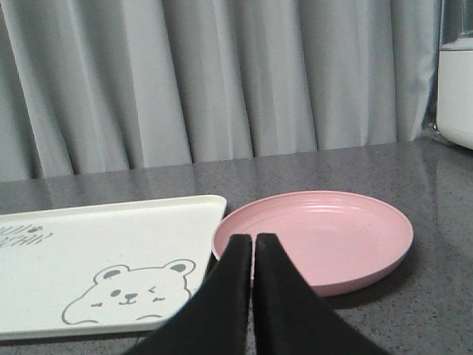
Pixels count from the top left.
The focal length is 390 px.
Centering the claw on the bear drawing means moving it 11.8 cm left and 17.6 cm down.
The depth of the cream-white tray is 42.1 cm.
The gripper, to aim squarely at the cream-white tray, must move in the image down.
